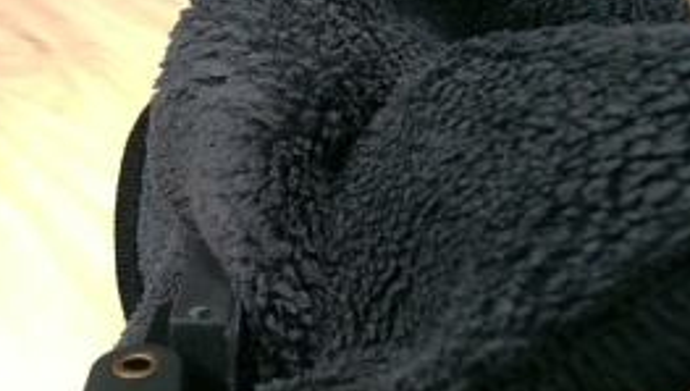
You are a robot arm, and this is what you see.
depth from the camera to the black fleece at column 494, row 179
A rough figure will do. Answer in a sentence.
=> The camera is separated from the black fleece at column 494, row 179 by 7 centimeters.
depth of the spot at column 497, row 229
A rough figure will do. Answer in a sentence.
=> The camera is separated from the spot at column 497, row 229 by 7 centimeters.
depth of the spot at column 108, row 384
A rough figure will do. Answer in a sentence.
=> The camera is separated from the spot at column 108, row 384 by 6 centimeters.
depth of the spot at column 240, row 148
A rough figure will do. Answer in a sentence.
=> The camera is separated from the spot at column 240, row 148 by 8 centimeters.
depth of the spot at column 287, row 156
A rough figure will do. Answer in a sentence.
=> The camera is separated from the spot at column 287, row 156 by 9 centimeters.
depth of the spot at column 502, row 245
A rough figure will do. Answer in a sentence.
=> The camera is separated from the spot at column 502, row 245 by 6 centimeters.
